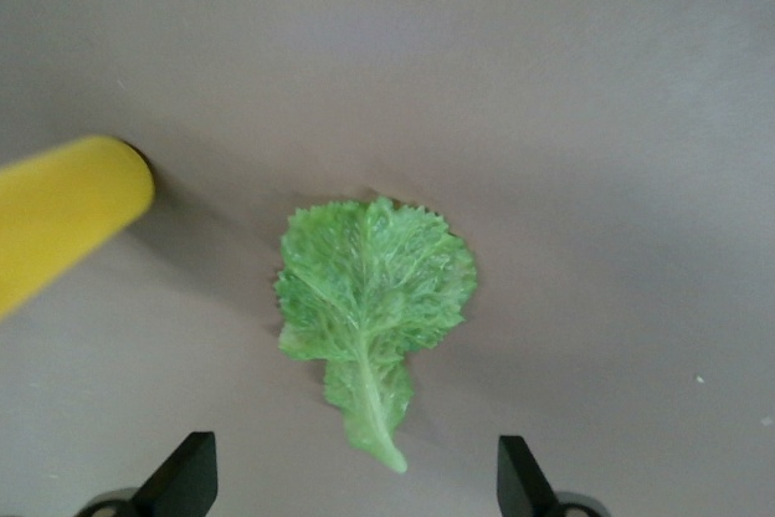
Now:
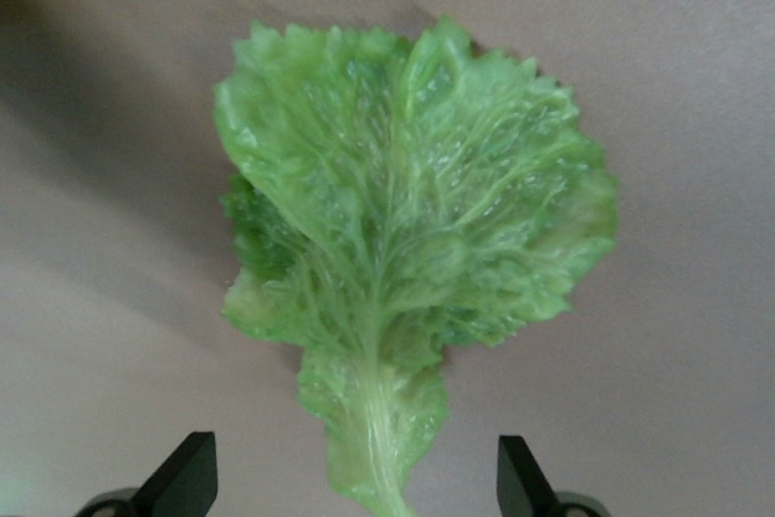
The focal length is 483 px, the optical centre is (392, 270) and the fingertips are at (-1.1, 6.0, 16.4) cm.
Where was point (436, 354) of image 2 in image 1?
[400, 356]
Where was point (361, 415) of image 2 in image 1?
[362, 394]
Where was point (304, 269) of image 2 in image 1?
[322, 317]
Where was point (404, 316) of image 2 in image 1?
[379, 336]
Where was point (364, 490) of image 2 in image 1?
[369, 441]
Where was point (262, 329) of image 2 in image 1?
[303, 354]
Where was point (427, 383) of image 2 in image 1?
[398, 374]
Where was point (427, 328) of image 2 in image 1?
[393, 342]
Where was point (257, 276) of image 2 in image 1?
[295, 326]
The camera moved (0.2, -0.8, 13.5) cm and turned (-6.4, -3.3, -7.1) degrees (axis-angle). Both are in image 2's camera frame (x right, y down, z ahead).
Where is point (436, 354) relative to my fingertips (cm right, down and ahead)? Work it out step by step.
Match in image 1: (400, 356)
Lens distortion: small
Corrected for the turn = (400, 356) rotated by (6.4, 3.3, 7.1) degrees = (420, 303)
Shift in y = 303 − 354 = -51 px
Pixels from centre = 303 − 270 = 33 px
Depth = (focal length × move down − pixels from centre × move ahead) ÷ shift = (483 × (-0.8) − 33 × 13.5) ÷ (-51) = (-386.4 − 445.5) ÷ (-51) = -831.9 ÷ (-51) = 16.3 cm
Right of the camera = (x − centre x) × depth ÷ focal length = (436 − 392) × 16.3 ÷ 483 = 1.5 cm
Down from the camera = (y − centre y) × depth ÷ focal length = (354 − 270) × 16.3 ÷ 483 = 2.8 cm
From the fingertips = (right, down, depth) − fingertips = (1.5, 2.8, 16.3) − (-1.1, 6.0, 16.4) = (2.6, -3.2, -0.1) cm
If I closed now, would that point be between the fingertips? no
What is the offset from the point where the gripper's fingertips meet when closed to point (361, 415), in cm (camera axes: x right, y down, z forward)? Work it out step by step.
Match in image 1: (362, 394)
Lens distortion: small
Corrected for the turn = (362, 394) rotated by (6.4, 3.3, 7.1) degrees = (379, 335)
Shift in y = 335 − 415 = -80 px
Pixels from centre = 335 − 270 = 65 px
Depth = (focal length × move down − pixels from centre × move ahead) ÷ shift = (483 × (-0.8) − 65 × 13.5) ÷ (-80) = (-386.4 − 877.5) ÷ (-80) = -1263.9 ÷ (-80) = 15.8 cm
Right of the camera = (x − centre x) × depth ÷ focal length = (361 − 392) × 15.8 ÷ 483 = -1.0 cm
Down from the camera = (y − centre y) × depth ÷ focal length = (415 − 270) × 15.8 ÷ 483 = 4.7 cm
From the fingertips = (right, down, depth) − fingertips = (-1.0, 4.7, 15.8) − (-1.1, 6.0, 16.4) = (0.1, -1.3, -0.6) cm
If I closed now, would that point be between the fingertips? maybe
